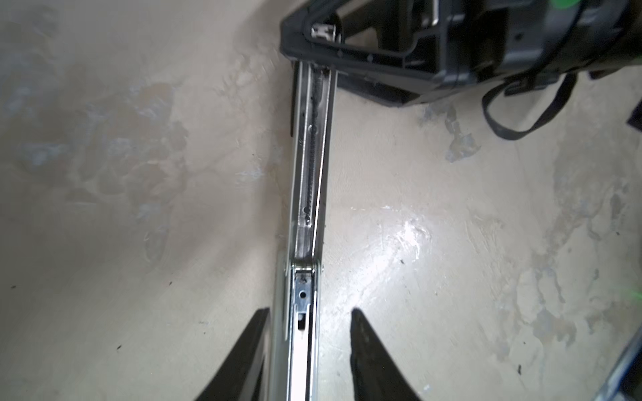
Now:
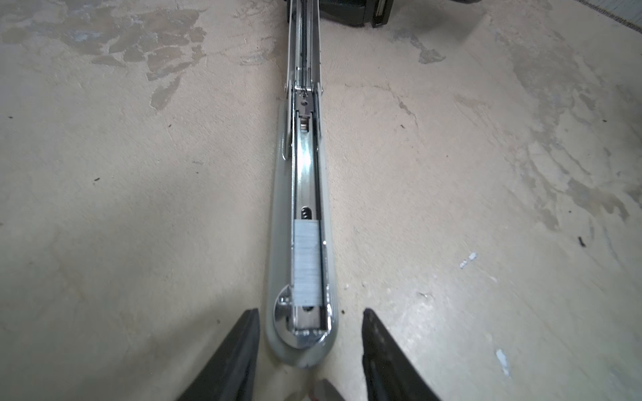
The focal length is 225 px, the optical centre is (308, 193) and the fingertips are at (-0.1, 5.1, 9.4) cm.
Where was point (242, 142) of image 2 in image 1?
[243, 296]
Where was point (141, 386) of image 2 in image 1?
out of view
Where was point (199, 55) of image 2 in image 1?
[185, 176]
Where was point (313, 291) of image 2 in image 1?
out of view
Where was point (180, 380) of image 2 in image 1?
out of view
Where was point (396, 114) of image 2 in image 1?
[399, 246]
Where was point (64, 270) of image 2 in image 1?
out of view
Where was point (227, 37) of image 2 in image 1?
[214, 137]
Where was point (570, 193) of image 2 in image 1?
[534, 324]
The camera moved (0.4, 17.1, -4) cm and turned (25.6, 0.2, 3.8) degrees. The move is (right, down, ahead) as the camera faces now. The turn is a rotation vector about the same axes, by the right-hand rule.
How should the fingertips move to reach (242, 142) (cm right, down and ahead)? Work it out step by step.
Same point in image 1: (243, 296)
Lens distortion: small
Corrected for the turn = (243, 296) rotated by (-25.6, -0.2, -3.8) degrees = (228, 470)
Parallax in y = 470 - 142 = 328 px
Pixels from centre = 470 - 193 = 277 px
Depth = (focal length · move down - pixels from centre · move ahead) / parallax = (225 · 17.1 - 277 · (-4)) / 328 = (3847.5 - (-1108)) / 328 = 4955.5 / 328 = 15.1 cm
Right of the camera ≈ -4.4 cm
Down from the camera ≈ -3.2 cm
From the fingertips = (right, down, depth) - fingertips = (-4.4, -3.2, 15.1) - (-0.1, 5.1, 9.4) = (-4.3, -8.3, 5.7) cm
Between the fingers? no
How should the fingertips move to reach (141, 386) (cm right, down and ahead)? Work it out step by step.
Same point in image 1: out of view, so can't triangulate
Depth by eye ≈ 9.8 cm
Right of the camera ≈ -7.3 cm
Down from the camera ≈ 7.9 cm
From the fingertips = (right, down, depth) - fingertips = (-7.3, 7.9, 9.8) - (-0.1, 5.1, 9.4) = (-7.2, 2.8, 0.4) cm
Between the fingers? no
